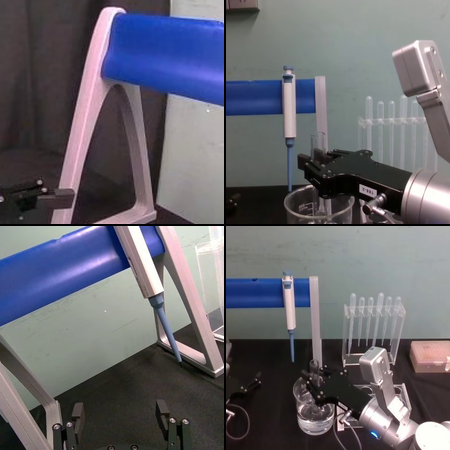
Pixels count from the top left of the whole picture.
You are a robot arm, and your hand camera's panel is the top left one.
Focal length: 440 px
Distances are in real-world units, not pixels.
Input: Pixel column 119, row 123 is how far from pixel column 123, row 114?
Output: I'd say 17.0 inches.
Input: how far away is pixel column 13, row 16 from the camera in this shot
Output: Estimated at 30.6 inches.
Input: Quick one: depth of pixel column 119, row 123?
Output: Estimated at 38.1 inches.
